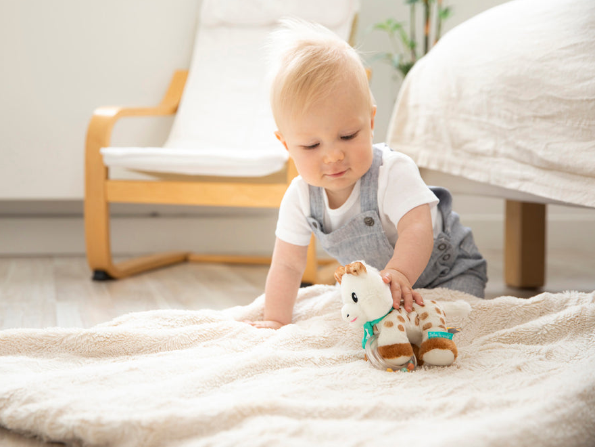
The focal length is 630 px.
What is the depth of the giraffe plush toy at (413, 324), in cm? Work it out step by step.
Edges: (342, 304), (457, 349)
Actual span ≈ 15.9 cm
Span in pixels = √((457 - 342)² + (349 - 304)²) = 123 px
Distance = focal length × actual span / span in pixels = 630 × 15.9 / 123 = 81.4 cm
